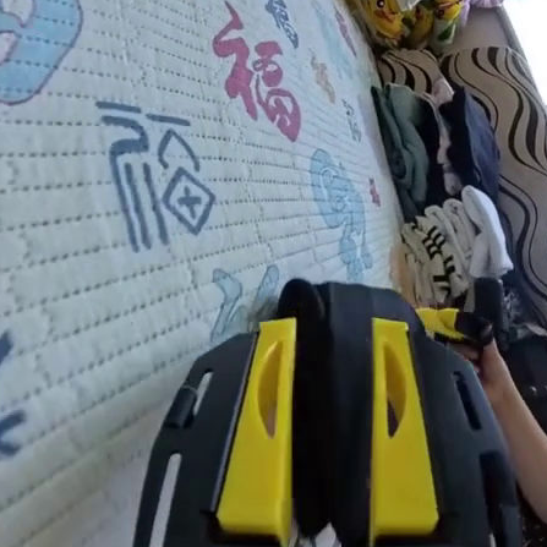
estimated 3D distance, the surface at x=351, y=174 to the surface at x=539, y=286: 76.9 centimetres.
the surface at x=539, y=286 vs the surface at x=114, y=485 closest: The surface at x=114, y=485.
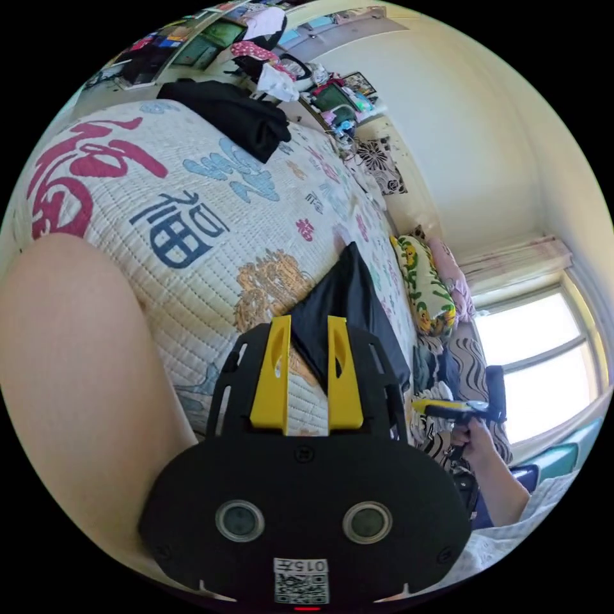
estimated 3D distance, the surface at x=320, y=347 to the surface at x=267, y=169: 31.0 centimetres.
the surface at x=174, y=226 vs the surface at x=320, y=347 closest: The surface at x=174, y=226.
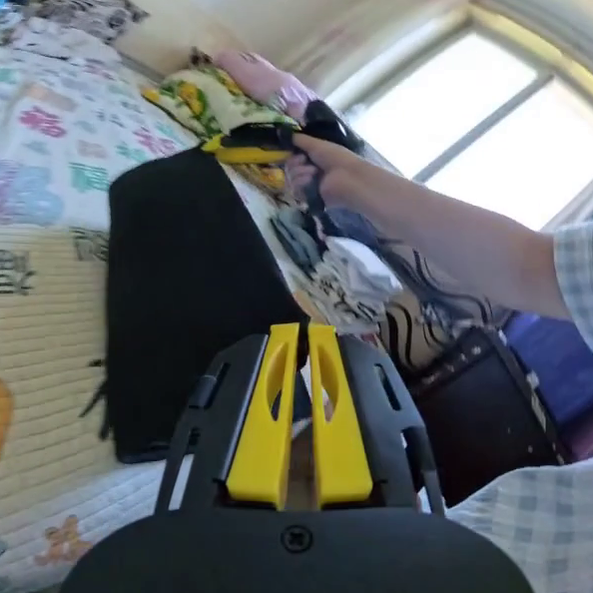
estimated 3D distance, the surface at x=475, y=146 to the surface at x=269, y=459: 181.9 centimetres.
the surface at x=73, y=357 vs the surface at x=230, y=487 closest: The surface at x=230, y=487.
